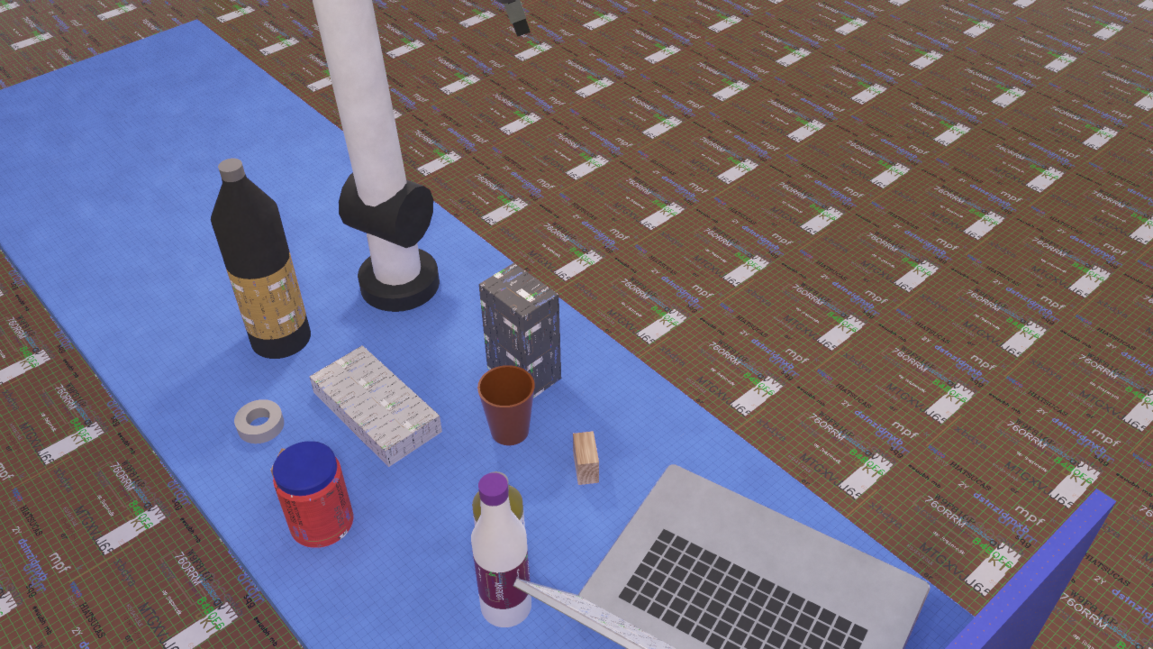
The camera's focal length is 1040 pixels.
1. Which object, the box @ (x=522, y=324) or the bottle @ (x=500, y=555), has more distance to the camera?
box
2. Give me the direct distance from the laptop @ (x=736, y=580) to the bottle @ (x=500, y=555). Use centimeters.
30
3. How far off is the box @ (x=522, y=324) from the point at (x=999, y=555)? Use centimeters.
131
